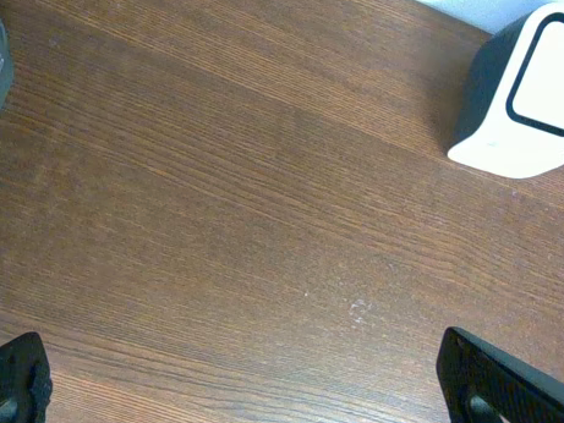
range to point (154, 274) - 328 millimetres.
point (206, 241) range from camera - 340 millimetres.
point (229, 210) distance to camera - 347 millimetres.
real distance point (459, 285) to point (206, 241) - 242 millimetres.
